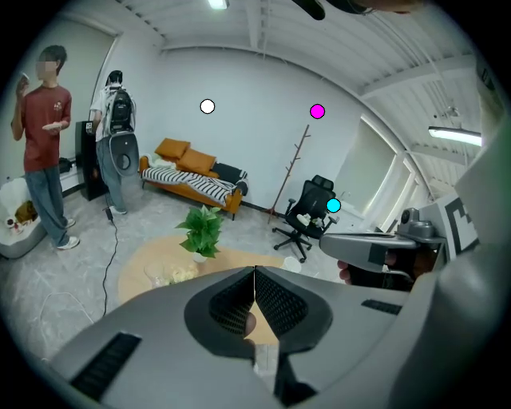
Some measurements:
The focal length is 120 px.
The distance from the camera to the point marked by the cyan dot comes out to 1.68m.
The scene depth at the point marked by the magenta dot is 1.50m.
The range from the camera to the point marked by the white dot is 1.51m.
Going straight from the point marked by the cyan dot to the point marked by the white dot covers 2.55m.
